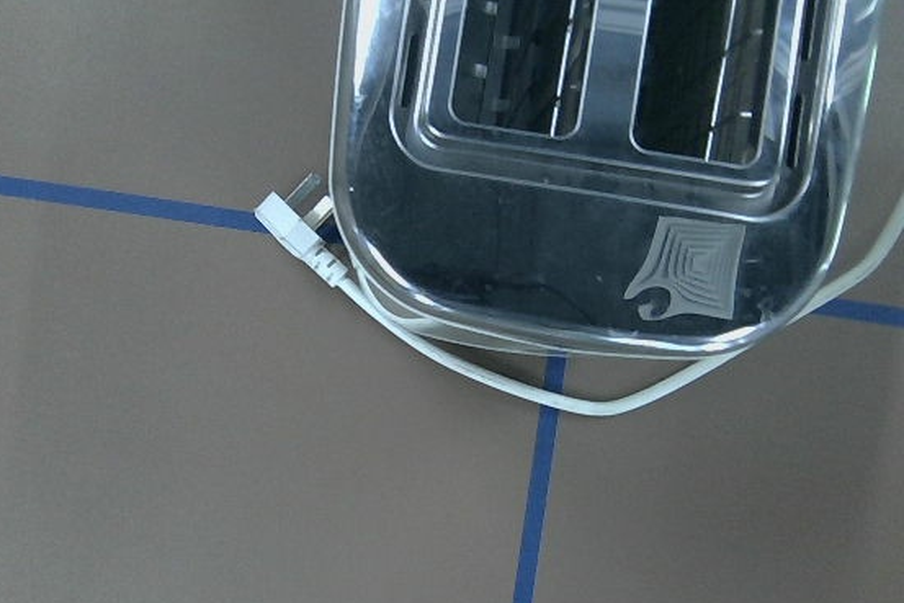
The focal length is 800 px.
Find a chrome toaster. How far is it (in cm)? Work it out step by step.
Pixel: (594, 139)
Opposite edges: (332, 157), (855, 157)
Apparent span = 855 - 332 = 523 px
Real span ≈ 14.7 cm
Distance = focal length * real span / apparent span = 800 * 14.7 / 523 = 22.5 cm
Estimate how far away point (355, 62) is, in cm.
22.4
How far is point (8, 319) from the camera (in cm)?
40.0
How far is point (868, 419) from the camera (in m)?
0.41
